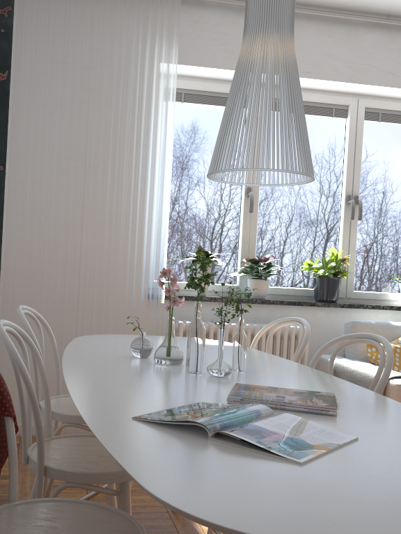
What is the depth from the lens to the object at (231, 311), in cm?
212.5
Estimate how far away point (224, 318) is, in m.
1.935
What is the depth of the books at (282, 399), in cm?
163.5
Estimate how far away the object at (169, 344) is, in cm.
219.0
